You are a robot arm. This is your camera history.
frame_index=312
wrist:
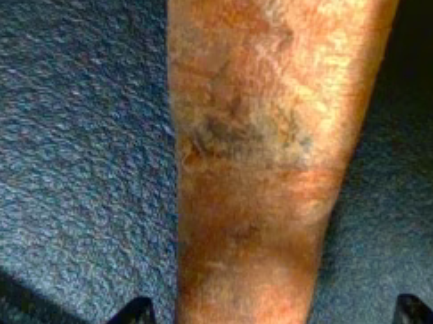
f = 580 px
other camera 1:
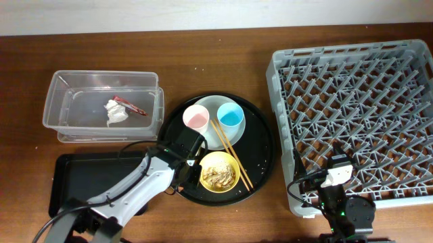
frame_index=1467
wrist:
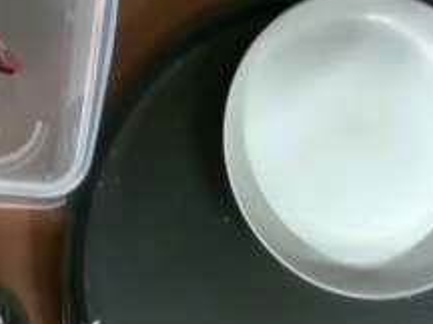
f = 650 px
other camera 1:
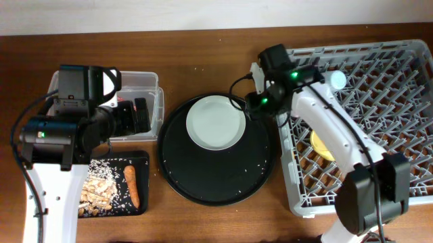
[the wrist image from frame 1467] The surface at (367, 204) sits 42.9 cm from the camera.
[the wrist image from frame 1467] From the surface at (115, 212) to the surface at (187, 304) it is 7.0 cm.
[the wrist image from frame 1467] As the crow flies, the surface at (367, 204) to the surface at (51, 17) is 22.7 cm.
